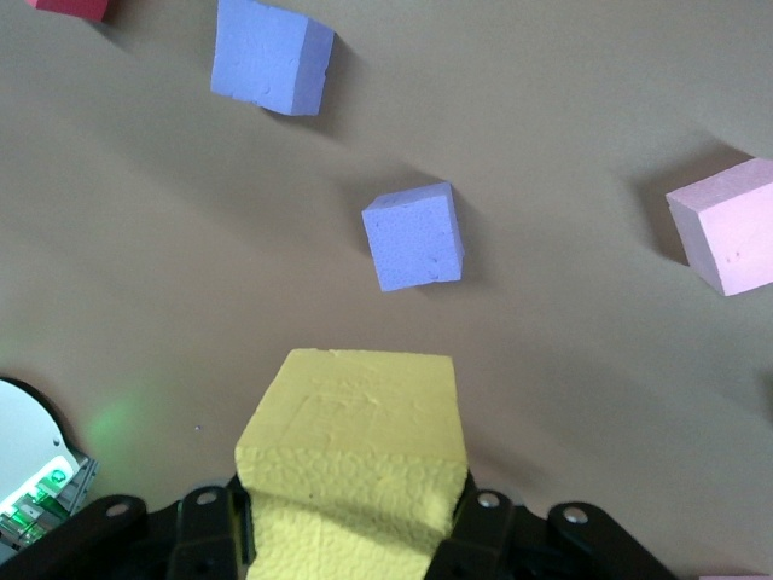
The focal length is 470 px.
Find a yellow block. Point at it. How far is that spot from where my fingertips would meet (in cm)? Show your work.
Where the fingertips would meet: at (360, 472), depth ~ 16.4 cm
Yellow block: at (353, 458), depth ~ 11.2 cm
Ahead = object depth - fingertip depth = 11.2 - 16.4 = -5.2 cm
Right of the fingertips ~ 0.1 cm
Down from the fingertips ~ -2.3 cm
Straight-line distance = sqrt(ahead**2 + right**2 + down**2) = sqrt((-5.2)**2 + 0.1**2 + (-2.3)**2) = 5.7 cm
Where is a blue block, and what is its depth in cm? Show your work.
Position in the image: (272, 51)
Edge pixels: (216, 46), (325, 68)
Size in pixels = sqrt((325 - 216)**2 + (68 - 46)**2) = 111 px
Actual size ~ 7.3 cm
Depth = focal length * actual size / size in pixels = 470 * 7.3 / 111 = 30.9 cm
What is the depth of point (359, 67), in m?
0.342
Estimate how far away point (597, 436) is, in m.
0.423
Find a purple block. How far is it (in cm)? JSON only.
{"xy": [722, 212], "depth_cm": 28.2}
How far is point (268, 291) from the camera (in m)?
0.429
